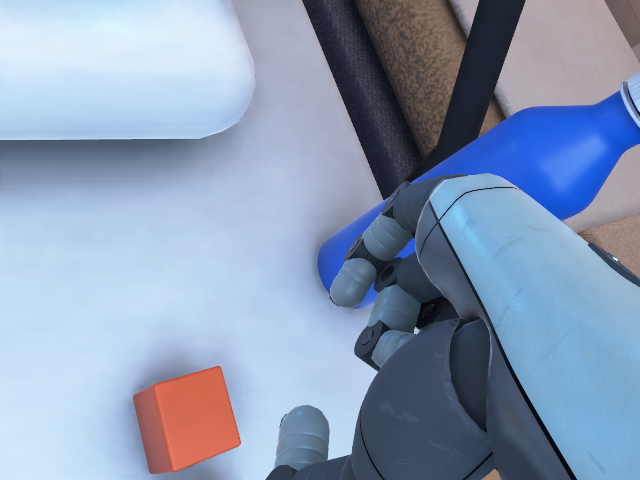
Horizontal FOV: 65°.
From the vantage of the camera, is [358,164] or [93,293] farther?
[358,164]

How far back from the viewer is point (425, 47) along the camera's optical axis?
1.287 metres

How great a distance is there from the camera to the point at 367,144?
1363mm

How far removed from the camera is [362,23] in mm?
1521

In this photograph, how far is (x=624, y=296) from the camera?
0.272ft

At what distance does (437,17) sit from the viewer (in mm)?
1286

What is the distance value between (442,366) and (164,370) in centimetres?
24.7

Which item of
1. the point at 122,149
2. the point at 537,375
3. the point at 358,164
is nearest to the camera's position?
the point at 537,375

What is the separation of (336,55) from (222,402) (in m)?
1.293

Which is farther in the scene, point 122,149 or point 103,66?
point 122,149

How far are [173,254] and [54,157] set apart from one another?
0.095m

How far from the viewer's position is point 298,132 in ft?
1.481

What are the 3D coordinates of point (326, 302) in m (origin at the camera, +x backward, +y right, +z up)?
(-0.396, 0.005, -0.049)

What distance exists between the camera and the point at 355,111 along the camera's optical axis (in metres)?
1.382

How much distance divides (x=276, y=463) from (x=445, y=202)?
0.302ft

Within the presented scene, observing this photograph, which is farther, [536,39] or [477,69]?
[536,39]

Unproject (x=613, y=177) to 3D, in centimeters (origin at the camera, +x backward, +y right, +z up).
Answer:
(-138.6, 81.1, 17.3)

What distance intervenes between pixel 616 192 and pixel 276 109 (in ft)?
4.065

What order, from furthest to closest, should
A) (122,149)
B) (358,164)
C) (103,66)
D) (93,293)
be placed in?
(358,164) → (122,149) → (93,293) → (103,66)

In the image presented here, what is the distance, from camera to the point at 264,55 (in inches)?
18.31

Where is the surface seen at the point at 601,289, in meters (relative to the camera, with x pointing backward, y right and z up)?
(-0.085, 0.048, -0.008)

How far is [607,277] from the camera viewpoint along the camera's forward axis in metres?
0.090

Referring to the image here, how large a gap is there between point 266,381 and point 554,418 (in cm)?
28.6
